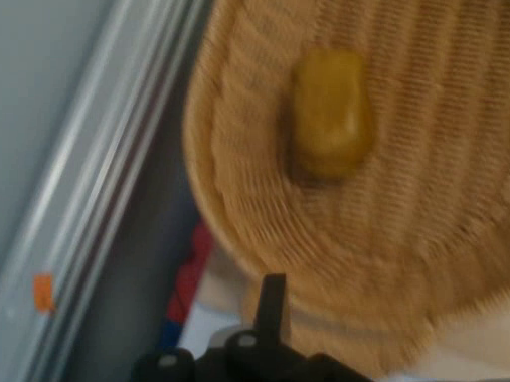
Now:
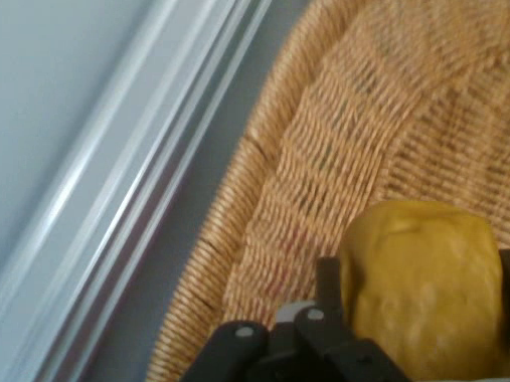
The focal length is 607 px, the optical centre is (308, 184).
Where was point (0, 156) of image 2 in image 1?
[54, 36]
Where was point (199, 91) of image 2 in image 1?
out of view
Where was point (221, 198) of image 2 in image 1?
[212, 18]
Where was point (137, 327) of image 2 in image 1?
[162, 150]
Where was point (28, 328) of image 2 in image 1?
[91, 147]
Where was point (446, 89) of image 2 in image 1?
out of view
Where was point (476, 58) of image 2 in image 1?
out of view
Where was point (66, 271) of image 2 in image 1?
[111, 109]
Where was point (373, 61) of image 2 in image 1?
out of view
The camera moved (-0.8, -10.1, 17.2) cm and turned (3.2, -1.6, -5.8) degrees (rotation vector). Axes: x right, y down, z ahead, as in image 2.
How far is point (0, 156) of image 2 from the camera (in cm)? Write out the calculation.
In image 1: (54, 36)
Lens distortion: small
Without the rotation = (54, 36) rotated by (-3.2, 1.6, 5.8) degrees = (91, 49)
Shift in y = 49 - 156 = -107 px
Pixels from centre = 49 - 184 = -135 px
Depth = (focal length * move down - pixels from centre * move ahead) / shift = (607 * (-10.1) - (-135) * 17.2) / (-107) = (-6130.7 - (-2322)) / (-107) = -3808.7 / (-107) = 35.6 cm
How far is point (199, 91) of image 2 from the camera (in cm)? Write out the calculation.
In image 1: out of view, so can't triangulate
Estimated depth ~ 37.4 cm
